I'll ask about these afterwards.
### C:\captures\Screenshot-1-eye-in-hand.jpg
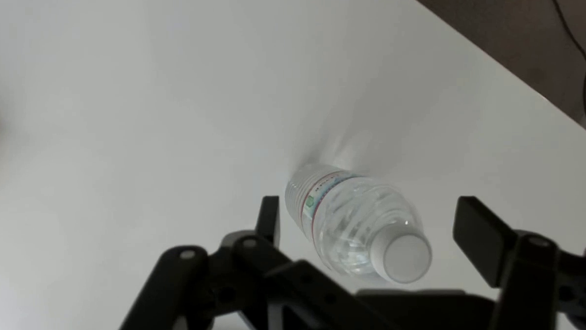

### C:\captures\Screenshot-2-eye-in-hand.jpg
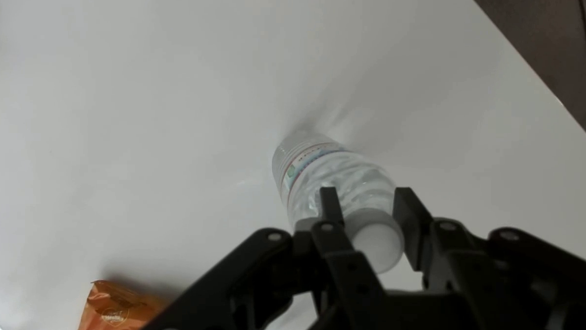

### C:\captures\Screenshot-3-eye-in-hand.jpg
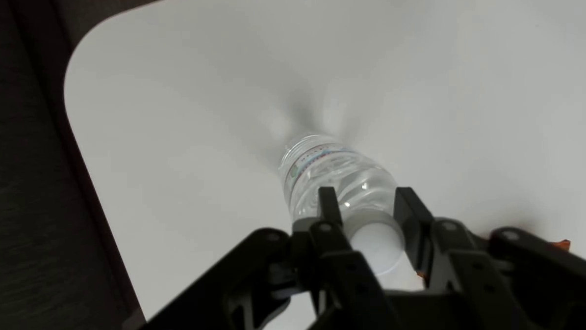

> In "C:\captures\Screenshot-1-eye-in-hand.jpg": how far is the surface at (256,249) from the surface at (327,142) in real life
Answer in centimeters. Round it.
25
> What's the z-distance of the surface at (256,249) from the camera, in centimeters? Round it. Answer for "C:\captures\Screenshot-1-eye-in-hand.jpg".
11
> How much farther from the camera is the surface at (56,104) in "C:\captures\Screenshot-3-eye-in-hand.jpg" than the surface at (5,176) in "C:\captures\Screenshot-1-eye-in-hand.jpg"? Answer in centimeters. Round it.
54
